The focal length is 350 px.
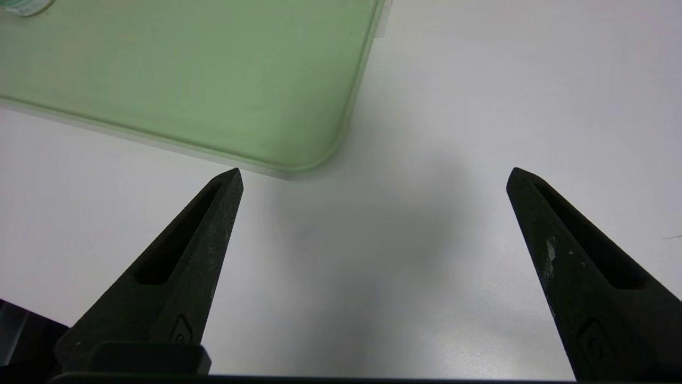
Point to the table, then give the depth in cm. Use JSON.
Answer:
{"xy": [479, 80], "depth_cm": 22.0}

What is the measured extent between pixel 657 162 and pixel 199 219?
0.783 feet

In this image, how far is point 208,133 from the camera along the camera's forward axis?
247mm

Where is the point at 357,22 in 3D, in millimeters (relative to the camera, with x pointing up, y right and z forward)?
(120, 10, 241)

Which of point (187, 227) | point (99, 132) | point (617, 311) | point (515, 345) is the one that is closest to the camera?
point (617, 311)

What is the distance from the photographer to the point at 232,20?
0.260m

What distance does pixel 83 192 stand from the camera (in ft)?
0.853

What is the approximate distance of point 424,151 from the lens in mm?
218

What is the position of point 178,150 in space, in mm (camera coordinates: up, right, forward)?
(32, -120, 250)

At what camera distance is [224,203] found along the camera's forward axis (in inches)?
4.01

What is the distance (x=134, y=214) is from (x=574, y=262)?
0.872 feet

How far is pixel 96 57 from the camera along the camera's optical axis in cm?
27.9

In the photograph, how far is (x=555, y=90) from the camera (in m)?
0.210

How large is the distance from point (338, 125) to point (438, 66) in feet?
0.249

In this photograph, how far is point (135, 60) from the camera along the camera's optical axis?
0.271 m

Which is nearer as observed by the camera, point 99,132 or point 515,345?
point 515,345

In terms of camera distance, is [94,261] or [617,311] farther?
[94,261]

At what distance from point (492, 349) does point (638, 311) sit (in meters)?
0.145
